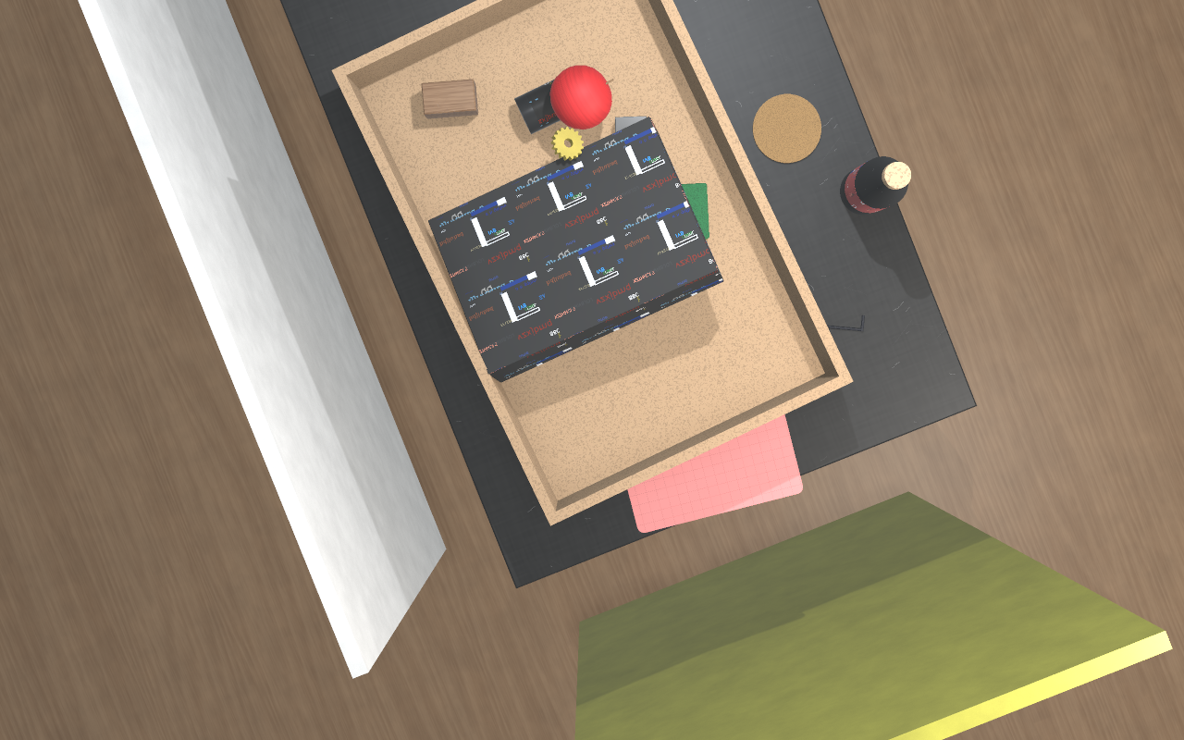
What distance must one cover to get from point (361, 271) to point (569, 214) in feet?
3.60

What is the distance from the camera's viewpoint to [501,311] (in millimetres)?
1968

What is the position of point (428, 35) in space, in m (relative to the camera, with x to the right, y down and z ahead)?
(-0.193, -0.396, 1.946)

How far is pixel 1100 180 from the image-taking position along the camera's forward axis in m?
2.99

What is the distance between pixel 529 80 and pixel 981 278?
48.77 inches

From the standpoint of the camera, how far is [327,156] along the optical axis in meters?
2.99

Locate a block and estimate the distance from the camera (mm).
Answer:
[450,98], 2018 mm

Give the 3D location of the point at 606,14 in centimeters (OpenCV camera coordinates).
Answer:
(1.8, -44.6, 206.2)

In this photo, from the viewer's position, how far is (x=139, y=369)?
118.22 inches

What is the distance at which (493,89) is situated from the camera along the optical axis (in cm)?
206.4

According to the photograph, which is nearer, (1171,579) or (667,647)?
(667,647)

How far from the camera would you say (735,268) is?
2.07 metres

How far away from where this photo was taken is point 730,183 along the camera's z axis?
206.8cm

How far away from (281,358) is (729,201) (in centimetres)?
63.0

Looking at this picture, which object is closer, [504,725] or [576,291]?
[576,291]

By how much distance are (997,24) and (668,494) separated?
4.447 ft

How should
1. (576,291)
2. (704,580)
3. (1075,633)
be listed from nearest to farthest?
(1075,633) → (576,291) → (704,580)

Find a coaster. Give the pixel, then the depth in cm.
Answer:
[786,128], 206.5 cm

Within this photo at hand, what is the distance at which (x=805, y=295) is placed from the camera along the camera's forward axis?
1956 mm
